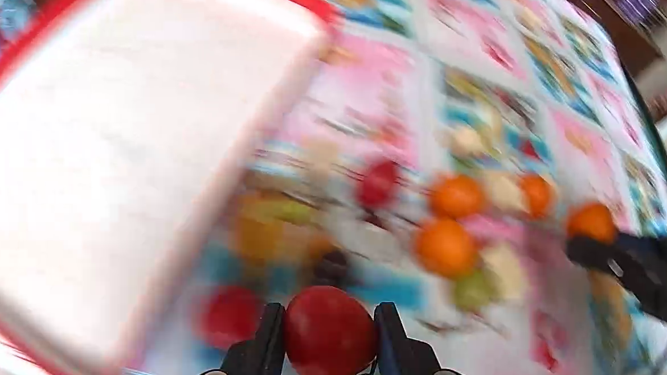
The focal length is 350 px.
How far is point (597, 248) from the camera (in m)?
0.165
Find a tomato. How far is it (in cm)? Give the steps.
Pixel: (328, 332)
Edges: (297, 294), (356, 374)
Size in the image = √((356 − 297)² + (374 − 294)²) = 99 px
Physical size ≈ 3.2 cm
Distance = focal length × physical size / size in the image = 350 × 3.2 / 99 = 11.3 cm
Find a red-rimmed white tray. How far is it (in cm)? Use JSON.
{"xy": [66, 194], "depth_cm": 16.4}
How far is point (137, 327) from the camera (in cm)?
15.6
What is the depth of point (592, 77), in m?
0.405
